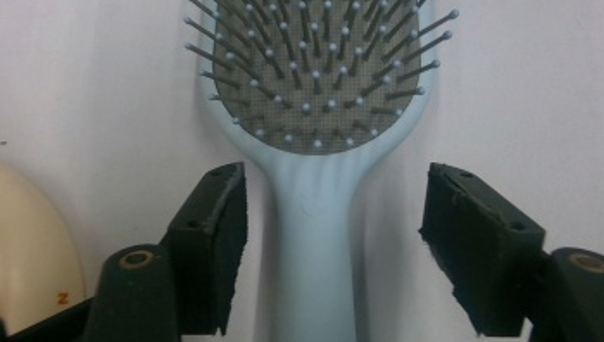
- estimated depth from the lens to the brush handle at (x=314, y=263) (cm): 10.0
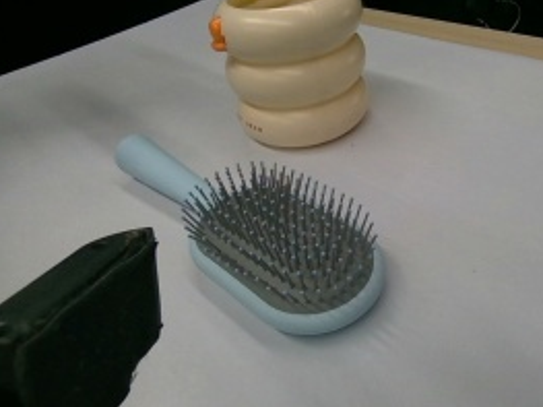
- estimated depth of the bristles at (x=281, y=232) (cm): 22.1
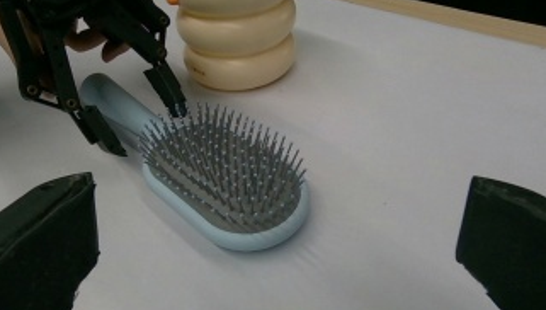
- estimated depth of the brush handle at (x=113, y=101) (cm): 27.7
